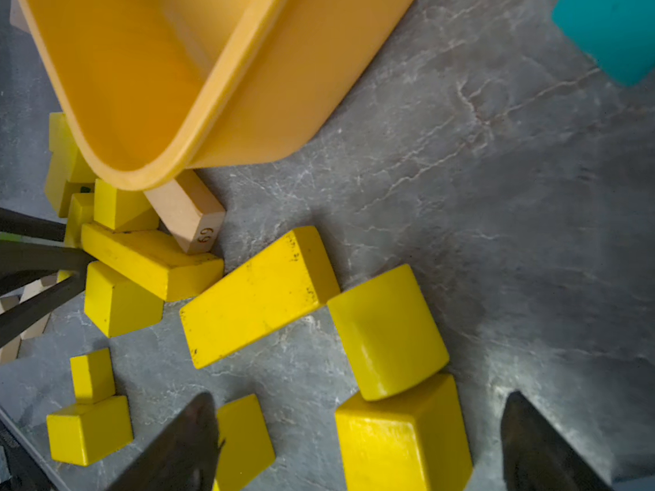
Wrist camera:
(1) Should a gripper that must stay clear of the yellow cube at (384,323) avoid moving left from the smaller cube at (246,455), as seen by the camera?
Solution: No.
(2) If detections are sorted by top-left-origin y in descending order, which comes first, the yellow cube at (384,323) or the block at (404,438)?
Solution: The block.
(3) If this photo were rotated 90 degrees counterclockwise, would the block at (404,438) end up above or below the smaller cube at (246,455)?
Solution: Above.
